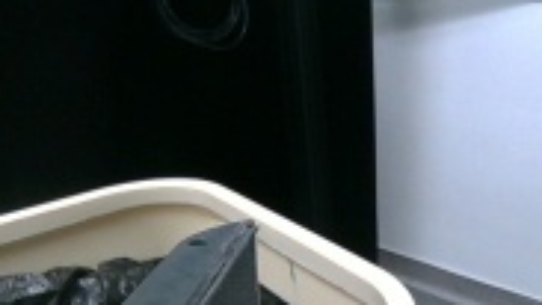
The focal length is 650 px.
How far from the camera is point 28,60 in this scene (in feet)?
4.731

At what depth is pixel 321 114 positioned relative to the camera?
68.38 inches

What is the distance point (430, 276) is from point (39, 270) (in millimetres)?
1817

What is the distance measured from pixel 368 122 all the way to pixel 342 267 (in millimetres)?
1511

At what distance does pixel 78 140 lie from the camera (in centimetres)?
154.1

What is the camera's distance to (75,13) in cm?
148.3

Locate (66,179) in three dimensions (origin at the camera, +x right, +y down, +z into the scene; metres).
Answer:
(-0.436, 0.065, 1.537)

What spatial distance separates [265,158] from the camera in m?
1.849

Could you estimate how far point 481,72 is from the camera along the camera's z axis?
1.624 meters

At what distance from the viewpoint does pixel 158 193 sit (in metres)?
0.261

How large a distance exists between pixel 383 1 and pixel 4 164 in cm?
103.0

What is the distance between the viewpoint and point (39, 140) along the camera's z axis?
4.874 ft

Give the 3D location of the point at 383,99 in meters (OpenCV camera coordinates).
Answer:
(0.339, -0.158, 1.917)

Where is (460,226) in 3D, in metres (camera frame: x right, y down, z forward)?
(0.555, 0.215, 1.817)

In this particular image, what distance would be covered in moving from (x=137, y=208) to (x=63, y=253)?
0.100 ft

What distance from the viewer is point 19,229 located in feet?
0.809
